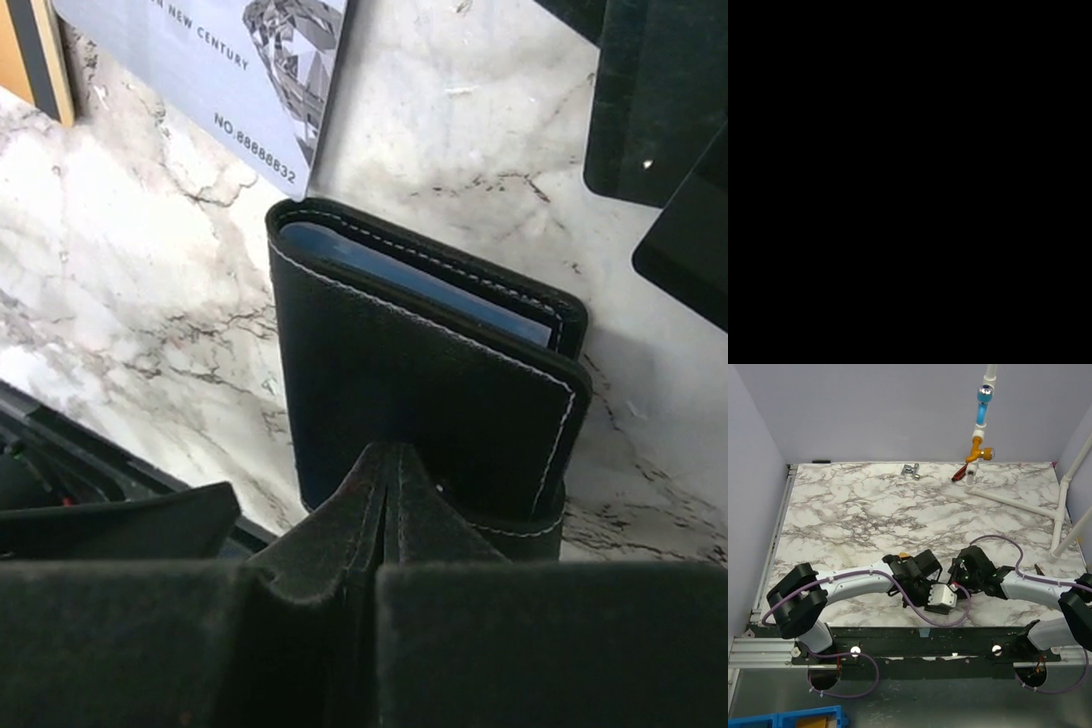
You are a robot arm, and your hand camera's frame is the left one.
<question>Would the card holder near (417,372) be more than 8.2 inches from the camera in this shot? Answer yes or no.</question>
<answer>no</answer>
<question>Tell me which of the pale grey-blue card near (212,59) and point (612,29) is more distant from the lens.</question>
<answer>The pale grey-blue card near (212,59) is deeper.</answer>
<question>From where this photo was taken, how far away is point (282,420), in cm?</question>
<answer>The camera is 20.9 centimetres from point (282,420).</answer>
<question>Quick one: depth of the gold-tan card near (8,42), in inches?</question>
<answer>That's 7.3 inches.</answer>
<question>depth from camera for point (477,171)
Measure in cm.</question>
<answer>11.3 centimetres from the camera.</answer>
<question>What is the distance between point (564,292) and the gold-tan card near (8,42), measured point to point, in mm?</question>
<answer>It comes to 173 millimetres.</answer>
